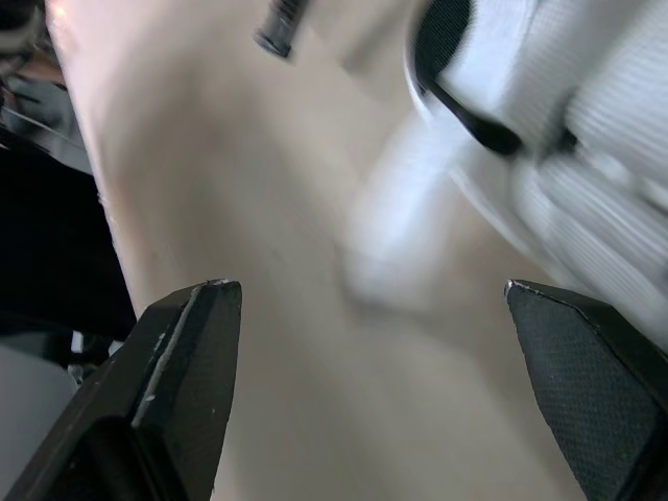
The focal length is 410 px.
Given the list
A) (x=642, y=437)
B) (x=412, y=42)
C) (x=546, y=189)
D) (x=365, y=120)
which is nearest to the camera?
(x=642, y=437)

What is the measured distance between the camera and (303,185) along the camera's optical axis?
0.573ft

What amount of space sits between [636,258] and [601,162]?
0.067ft

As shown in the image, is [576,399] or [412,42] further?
[412,42]

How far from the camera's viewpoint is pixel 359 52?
17.4 cm

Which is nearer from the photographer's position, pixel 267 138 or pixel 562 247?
pixel 562 247

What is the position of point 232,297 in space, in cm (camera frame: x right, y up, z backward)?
(-2.3, -1.0, -9.2)

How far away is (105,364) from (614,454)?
0.082 meters

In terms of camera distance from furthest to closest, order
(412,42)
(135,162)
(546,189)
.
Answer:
(135,162) > (412,42) > (546,189)

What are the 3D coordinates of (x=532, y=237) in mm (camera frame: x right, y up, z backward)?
(49, 4, -100)

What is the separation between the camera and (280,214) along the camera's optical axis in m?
0.178

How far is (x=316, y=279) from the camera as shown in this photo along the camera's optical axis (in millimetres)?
154

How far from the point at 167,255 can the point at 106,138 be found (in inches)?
5.19

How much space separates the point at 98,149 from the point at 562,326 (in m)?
0.318

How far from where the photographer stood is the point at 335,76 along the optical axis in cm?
17.8

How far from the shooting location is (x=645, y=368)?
61 millimetres

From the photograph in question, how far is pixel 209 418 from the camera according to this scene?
0.234 ft

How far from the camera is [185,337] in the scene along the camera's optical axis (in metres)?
0.067

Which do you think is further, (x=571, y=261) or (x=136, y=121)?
(x=136, y=121)

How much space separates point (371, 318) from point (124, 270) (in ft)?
0.572

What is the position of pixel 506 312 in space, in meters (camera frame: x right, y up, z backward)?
(0.045, -0.015, -0.107)

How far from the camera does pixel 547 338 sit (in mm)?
82

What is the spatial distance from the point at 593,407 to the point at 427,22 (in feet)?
0.360
